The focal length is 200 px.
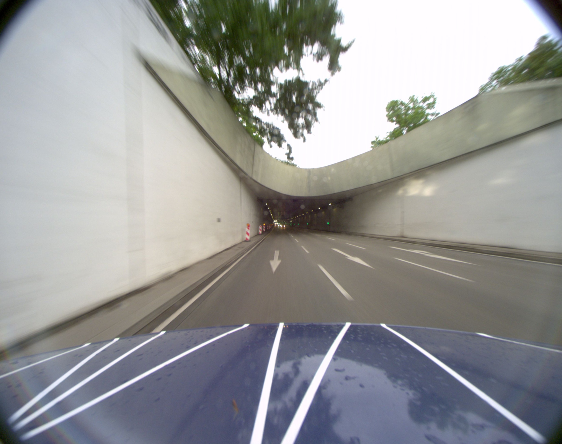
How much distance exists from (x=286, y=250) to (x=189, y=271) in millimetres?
6637

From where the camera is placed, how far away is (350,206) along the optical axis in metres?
27.2

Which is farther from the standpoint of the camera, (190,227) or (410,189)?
(410,189)

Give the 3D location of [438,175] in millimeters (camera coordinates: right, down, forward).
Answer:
(9903, -3075, 12458)

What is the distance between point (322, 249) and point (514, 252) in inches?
331

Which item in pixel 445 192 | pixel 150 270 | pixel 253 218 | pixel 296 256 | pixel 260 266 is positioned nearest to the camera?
pixel 150 270

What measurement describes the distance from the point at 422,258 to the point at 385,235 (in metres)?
10.8

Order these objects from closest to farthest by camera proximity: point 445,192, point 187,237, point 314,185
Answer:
point 187,237, point 445,192, point 314,185

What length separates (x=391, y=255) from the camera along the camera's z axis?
373 inches

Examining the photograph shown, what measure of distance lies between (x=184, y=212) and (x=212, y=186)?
3038 millimetres

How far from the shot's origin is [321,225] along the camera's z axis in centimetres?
4496

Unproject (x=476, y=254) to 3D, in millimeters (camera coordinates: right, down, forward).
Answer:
(8763, 1367, 8885)

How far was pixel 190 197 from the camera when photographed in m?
6.82

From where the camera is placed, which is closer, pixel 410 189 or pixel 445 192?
pixel 445 192

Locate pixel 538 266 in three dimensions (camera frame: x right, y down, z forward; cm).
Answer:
(878, 143, 676)

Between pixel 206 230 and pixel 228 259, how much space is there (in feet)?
5.17

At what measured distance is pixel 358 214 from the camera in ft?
80.8

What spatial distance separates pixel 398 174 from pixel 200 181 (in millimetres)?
14676

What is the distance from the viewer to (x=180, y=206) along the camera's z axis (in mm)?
6164

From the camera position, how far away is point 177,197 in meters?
5.91

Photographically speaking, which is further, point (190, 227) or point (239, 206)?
point (239, 206)

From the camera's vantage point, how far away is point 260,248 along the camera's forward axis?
13.1 metres

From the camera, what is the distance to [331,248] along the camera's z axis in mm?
12499
